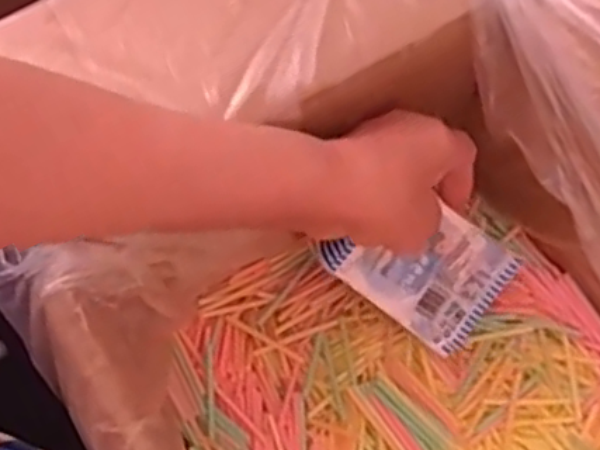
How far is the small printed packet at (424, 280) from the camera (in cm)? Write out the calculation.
Endpoints: (319, 242), (460, 347)
Actual size ≈ 10.2 cm
Apparent size = sqrt((460 - 319)^2 + (347 - 242)^2) = 176 px
Focal length ≈ 810 px
Depth = focal length * actual size / apparent size = 810 * 10.2 / 176 = 46.9 cm
